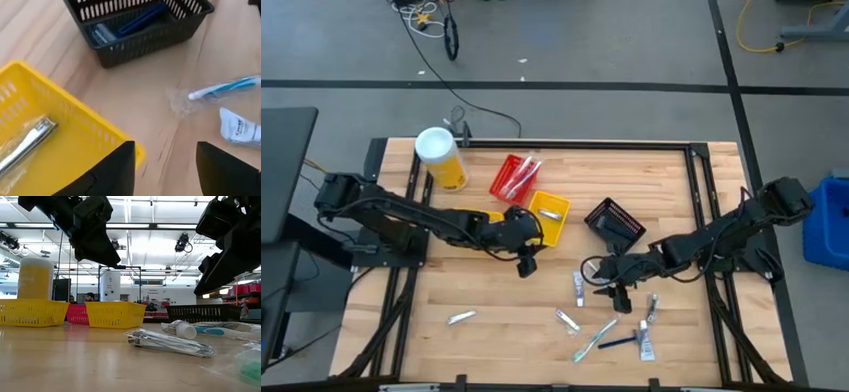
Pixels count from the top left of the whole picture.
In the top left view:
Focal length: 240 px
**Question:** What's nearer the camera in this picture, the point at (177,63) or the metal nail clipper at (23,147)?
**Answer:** The metal nail clipper at (23,147)

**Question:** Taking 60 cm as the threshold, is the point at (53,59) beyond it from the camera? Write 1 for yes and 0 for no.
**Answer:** 0

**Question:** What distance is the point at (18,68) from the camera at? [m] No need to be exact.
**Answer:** Approx. 0.23 m

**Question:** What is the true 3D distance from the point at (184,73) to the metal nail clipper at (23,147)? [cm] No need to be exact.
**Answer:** Approx. 20 cm

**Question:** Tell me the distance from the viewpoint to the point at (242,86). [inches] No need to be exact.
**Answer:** Approx. 11 in

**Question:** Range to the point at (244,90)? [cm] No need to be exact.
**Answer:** Approx. 29 cm

